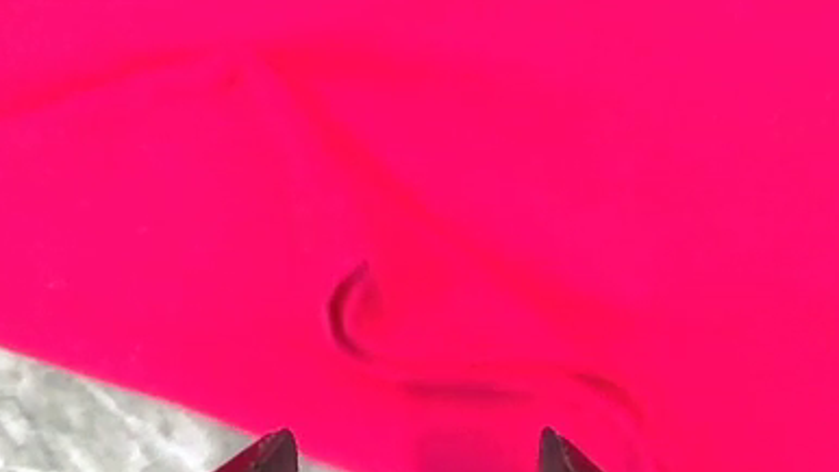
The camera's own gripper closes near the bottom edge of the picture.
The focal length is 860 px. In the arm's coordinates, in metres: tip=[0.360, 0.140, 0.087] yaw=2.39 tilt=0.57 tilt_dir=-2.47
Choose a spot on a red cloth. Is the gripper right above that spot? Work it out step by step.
Red cloth: pixel (690, 151)
Spot straight below the gripper: (399, 336)
Error right in the image ≈ 0.072 m
Error up in the image ≈ 0.045 m
Image right, in the arm's axes = (cos(yaw), sin(yaw)) = (cos(2.39), sin(2.39)) = (-0.731, 0.683)
Image up, in the arm's axes = (-sin(yaw), cos(yaw)) = (-0.683, -0.731)
Move = error right · image right + error up · image up = 0.072 · (-0.731, 0.683) + 0.045 · (-0.683, -0.731) = (-0.083, 0.016) m
Goal = tip + move = (0.360, 0.140) + (-0.083, 0.016) = (0.277, 0.156) m
Distance to move = √((-0.083)² + 0.016²) = 0.085 m
Lined up (within 0.02 m)? 0.085 ≥ 0.02, so no
